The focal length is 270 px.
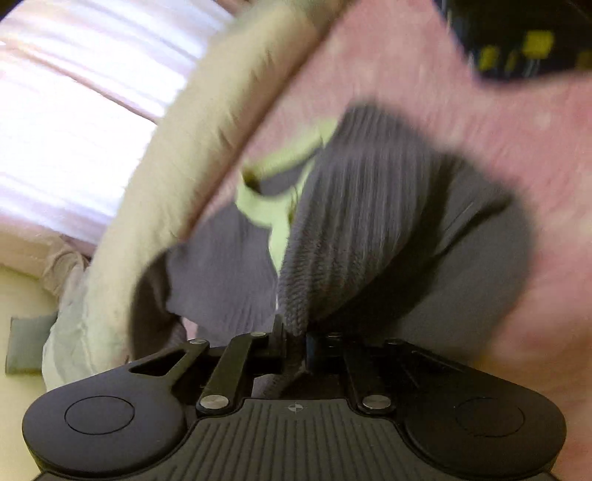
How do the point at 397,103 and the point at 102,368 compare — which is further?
the point at 102,368

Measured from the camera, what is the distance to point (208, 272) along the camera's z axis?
424 mm

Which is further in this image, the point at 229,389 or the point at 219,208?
the point at 219,208

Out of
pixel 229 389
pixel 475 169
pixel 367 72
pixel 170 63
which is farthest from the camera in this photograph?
pixel 170 63

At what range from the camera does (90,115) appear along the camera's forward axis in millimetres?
1116

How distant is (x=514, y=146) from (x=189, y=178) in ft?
1.737

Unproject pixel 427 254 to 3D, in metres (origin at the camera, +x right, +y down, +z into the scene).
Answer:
(0.096, -0.002, 0.187)

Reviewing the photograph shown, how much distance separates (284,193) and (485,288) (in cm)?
25.8

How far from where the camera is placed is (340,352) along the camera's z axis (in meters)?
0.087

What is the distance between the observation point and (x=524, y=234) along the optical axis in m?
0.160

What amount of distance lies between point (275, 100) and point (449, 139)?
0.380 metres

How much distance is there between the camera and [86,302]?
0.833 m

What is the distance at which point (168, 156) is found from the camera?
0.551m

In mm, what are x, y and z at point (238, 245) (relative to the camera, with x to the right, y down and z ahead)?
(-79, -15, 388)

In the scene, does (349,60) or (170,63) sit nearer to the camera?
(349,60)

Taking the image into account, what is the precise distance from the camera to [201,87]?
0.567 metres

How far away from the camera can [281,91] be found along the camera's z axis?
492 millimetres

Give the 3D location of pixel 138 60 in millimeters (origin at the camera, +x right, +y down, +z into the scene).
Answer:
(-868, -1091, 1074)

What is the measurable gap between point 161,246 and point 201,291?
0.210 meters

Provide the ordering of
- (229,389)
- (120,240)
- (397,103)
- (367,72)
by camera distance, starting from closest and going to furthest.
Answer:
(229,389) < (397,103) < (367,72) < (120,240)

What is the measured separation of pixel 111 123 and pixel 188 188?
126.4 cm

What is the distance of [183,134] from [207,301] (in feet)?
1.220

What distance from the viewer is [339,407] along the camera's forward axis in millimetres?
57
